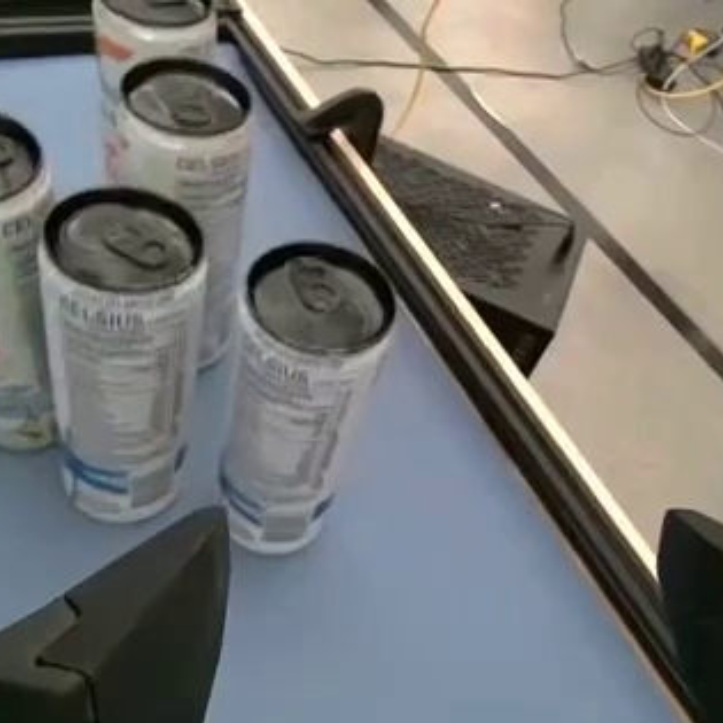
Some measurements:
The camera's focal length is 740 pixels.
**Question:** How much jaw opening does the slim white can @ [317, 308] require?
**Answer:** 4.8 cm

